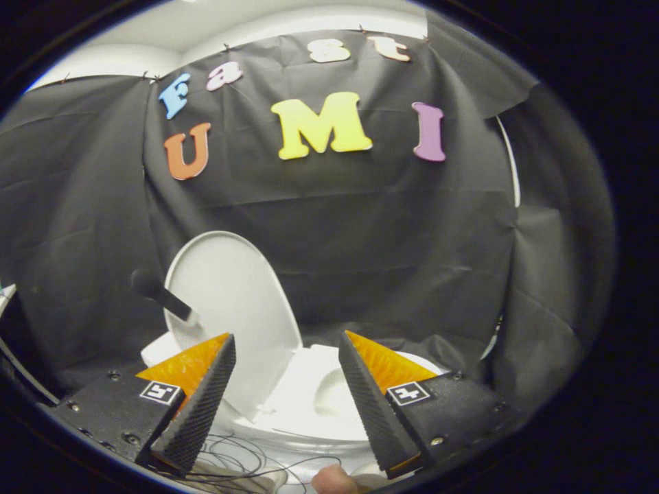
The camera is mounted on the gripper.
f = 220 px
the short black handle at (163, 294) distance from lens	19.8 centimeters.
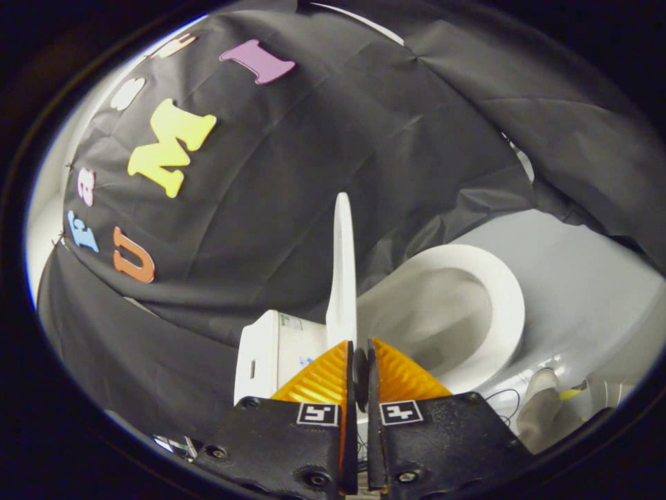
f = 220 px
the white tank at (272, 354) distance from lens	45.0 centimeters.
